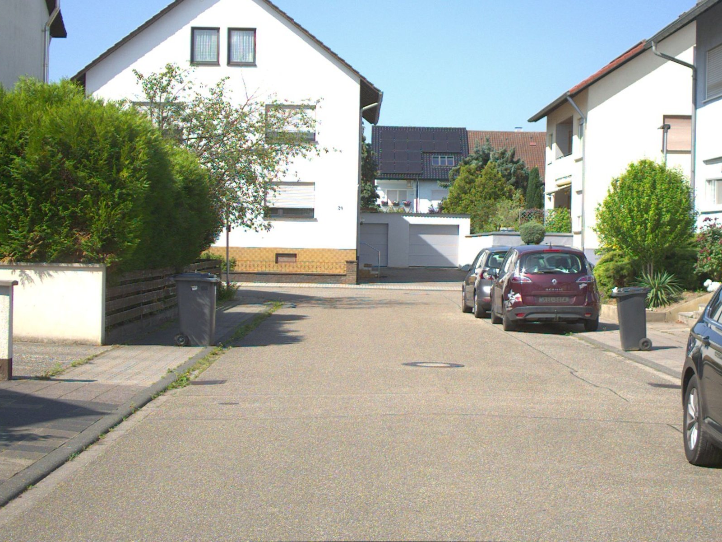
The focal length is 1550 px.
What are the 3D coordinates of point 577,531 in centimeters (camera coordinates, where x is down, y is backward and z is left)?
(139, -830, -116)

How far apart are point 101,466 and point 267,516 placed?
7.60 ft

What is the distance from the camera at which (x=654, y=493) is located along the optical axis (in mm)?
9798

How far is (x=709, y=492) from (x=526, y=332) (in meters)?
18.7

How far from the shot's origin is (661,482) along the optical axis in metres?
10.2

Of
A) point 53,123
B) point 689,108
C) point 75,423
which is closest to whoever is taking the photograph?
point 75,423

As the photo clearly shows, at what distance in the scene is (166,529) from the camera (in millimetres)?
8414

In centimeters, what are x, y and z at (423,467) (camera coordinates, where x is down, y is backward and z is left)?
(135, -1065, -43)

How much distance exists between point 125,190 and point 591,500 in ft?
44.5

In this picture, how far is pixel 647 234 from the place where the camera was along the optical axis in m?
33.0

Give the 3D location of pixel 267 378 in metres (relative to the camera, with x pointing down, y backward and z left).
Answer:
(1.23, -17.84, 1.07)

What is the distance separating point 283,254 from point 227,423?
43767 mm

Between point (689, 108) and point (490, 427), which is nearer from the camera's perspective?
point (490, 427)

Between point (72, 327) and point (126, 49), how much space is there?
1417 inches

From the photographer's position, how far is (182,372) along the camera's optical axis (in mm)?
18013

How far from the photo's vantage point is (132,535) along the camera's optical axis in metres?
8.16

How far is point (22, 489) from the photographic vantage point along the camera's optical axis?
9.54 metres

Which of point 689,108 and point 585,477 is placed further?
point 689,108

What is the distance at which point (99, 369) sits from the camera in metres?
18.4

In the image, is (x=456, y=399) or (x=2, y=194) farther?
(x=2, y=194)

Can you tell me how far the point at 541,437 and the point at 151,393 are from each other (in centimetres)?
468

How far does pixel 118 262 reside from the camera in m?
22.1

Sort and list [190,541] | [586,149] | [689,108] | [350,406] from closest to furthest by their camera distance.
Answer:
1. [190,541]
2. [350,406]
3. [689,108]
4. [586,149]
